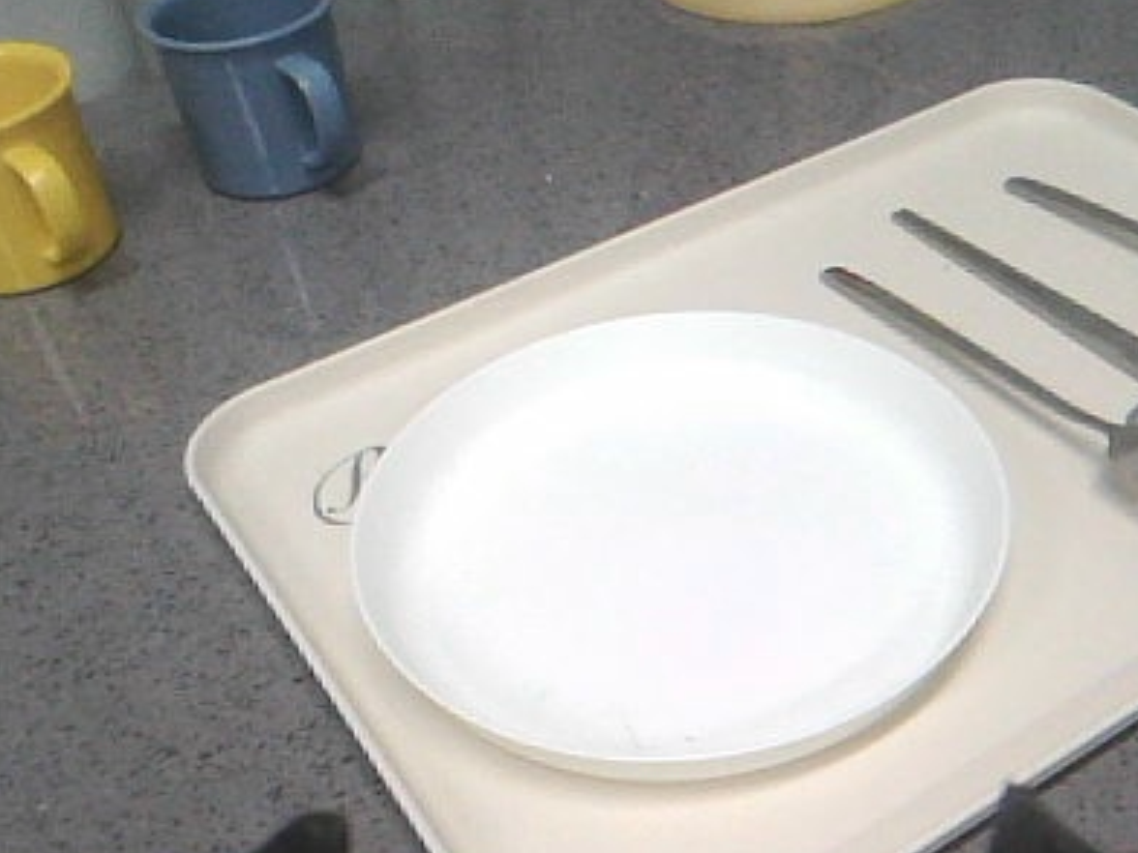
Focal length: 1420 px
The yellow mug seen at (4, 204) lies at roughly 20.1in from the camera.
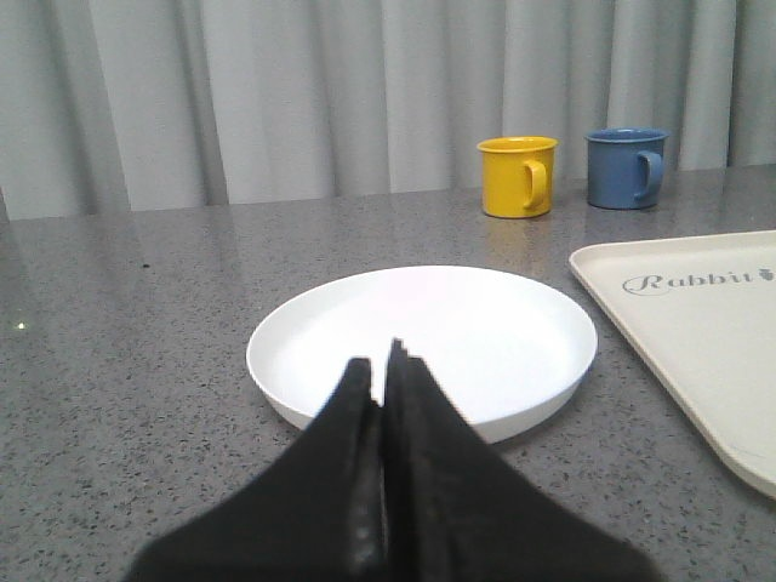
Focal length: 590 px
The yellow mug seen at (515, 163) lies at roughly 21.6in from the camera.
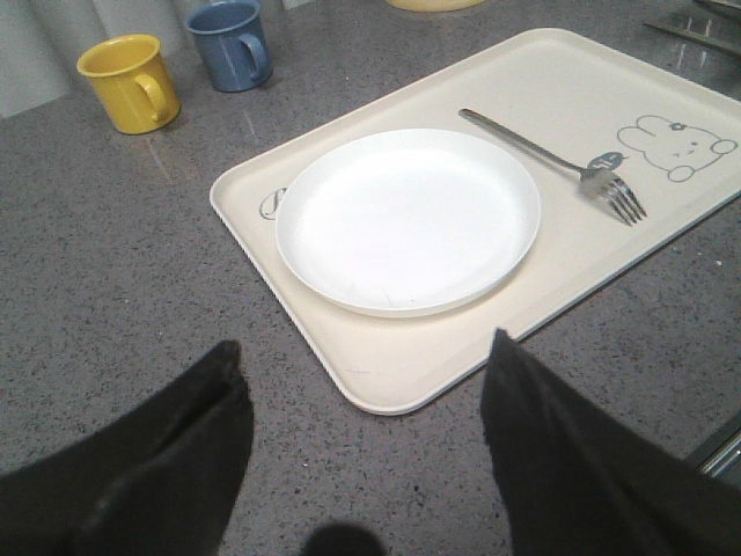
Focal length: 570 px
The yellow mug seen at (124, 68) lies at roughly 21.5in from the camera.
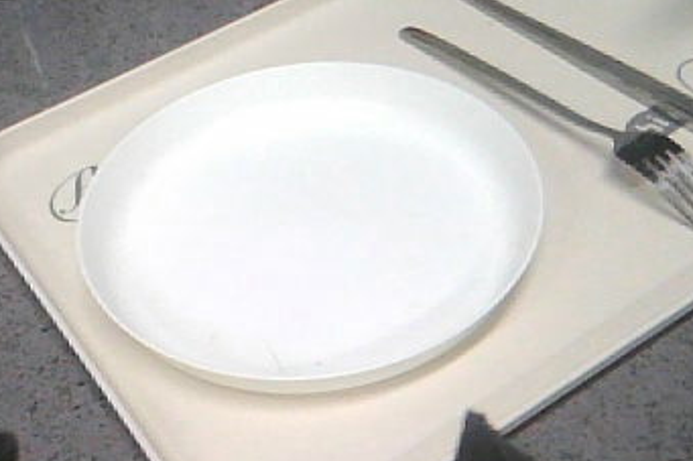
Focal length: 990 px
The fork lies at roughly 15.5in from the camera.
